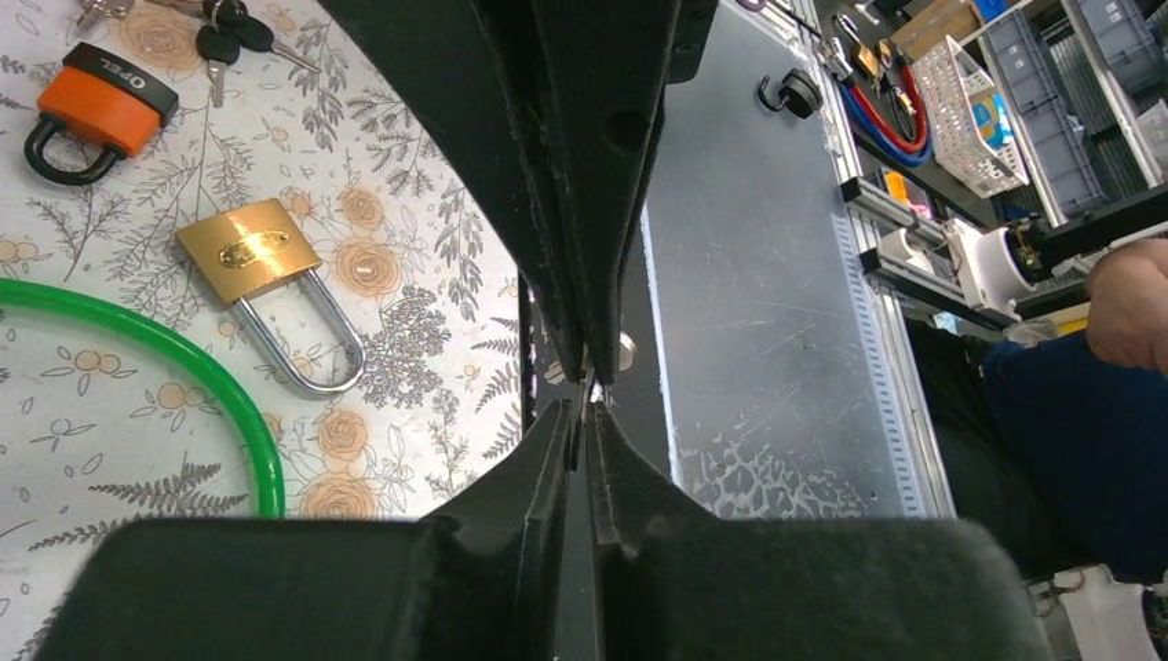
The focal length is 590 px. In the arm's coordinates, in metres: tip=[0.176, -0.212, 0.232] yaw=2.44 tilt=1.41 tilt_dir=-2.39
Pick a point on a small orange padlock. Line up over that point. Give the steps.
Small orange padlock: pixel (103, 102)
Where the gripper would land: (351, 539)
Error right in the image ≈ -0.166 m
Error up in the image ≈ 0.188 m
Image right, in the arm's axes = (cos(yaw), sin(yaw)) = (cos(2.44), sin(2.44)) = (-0.764, 0.645)
Image up, in the arm's axes = (-sin(yaw), cos(yaw)) = (-0.645, -0.764)
Move = error right × image right + error up × image up = -0.166 × (-0.764, 0.645) + 0.188 × (-0.645, -0.764) = (0.006, -0.251) m
Goal = tip + move = (0.176, -0.212) + (0.006, -0.251) = (0.182, -0.463) m
Length of the move = √(0.006² + (-0.251)²) = 0.251 m
Already lined up (within 0.02 m)? 0.251 ≥ 0.02, so no
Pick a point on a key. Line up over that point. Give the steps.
Key: pixel (256, 37)
Where the gripper would land: (351, 539)
Error right in the image ≈ -0.120 m
Error up in the image ≈ 0.289 m
Image right, in the arm's axes = (cos(yaw), sin(yaw)) = (cos(2.44), sin(2.44)) = (-0.764, 0.645)
Image up, in the arm's axes = (-sin(yaw), cos(yaw)) = (-0.645, -0.764)
Move = error right × image right + error up × image up = -0.120 × (-0.764, 0.645) + 0.289 × (-0.645, -0.764) = (-0.095, -0.298) m
Goal = tip + move = (0.176, -0.212) + (-0.095, -0.298) = (0.081, -0.510) m
Length of the move = √((-0.095)² + (-0.298)²) = 0.313 m
Already lined up (within 0.02 m)? 0.313 ≥ 0.02, so no
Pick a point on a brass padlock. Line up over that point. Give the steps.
Brass padlock: pixel (249, 248)
Where the gripper would land: (351, 539)
Error right in the image ≈ -0.085 m
Error up in the image ≈ 0.138 m
Image right, in the arm's axes = (cos(yaw), sin(yaw)) = (cos(2.44), sin(2.44)) = (-0.764, 0.645)
Image up, in the arm's axes = (-sin(yaw), cos(yaw)) = (-0.645, -0.764)
Move = error right × image right + error up × image up = -0.085 × (-0.764, 0.645) + 0.138 × (-0.645, -0.764) = (-0.024, -0.160) m
Goal = tip + move = (0.176, -0.212) + (-0.024, -0.160) = (0.152, -0.372) m
Length of the move = √((-0.024)² + (-0.160)²) = 0.162 m
Already lined up (within 0.02 m)? 0.162 ≥ 0.02, so no
